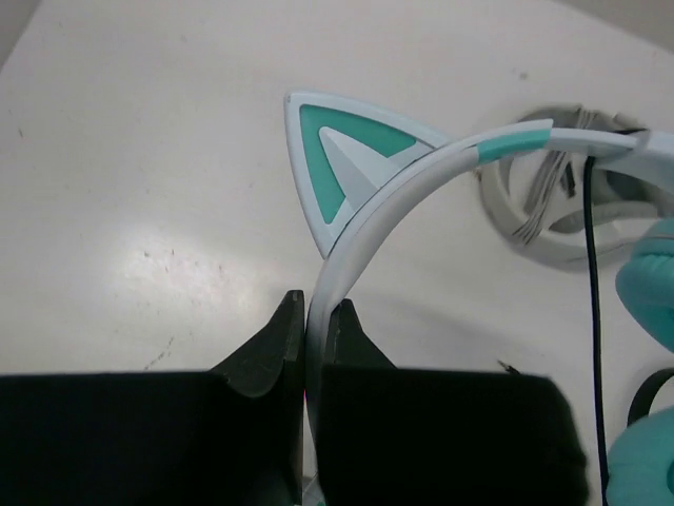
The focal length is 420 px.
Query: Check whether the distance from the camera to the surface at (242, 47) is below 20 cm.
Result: no
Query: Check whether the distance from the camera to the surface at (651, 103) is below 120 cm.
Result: yes
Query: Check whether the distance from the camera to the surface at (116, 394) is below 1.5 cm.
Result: no
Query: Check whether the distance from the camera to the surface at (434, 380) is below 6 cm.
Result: yes
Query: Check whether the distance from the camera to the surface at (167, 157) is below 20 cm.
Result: no
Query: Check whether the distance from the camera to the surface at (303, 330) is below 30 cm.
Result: yes
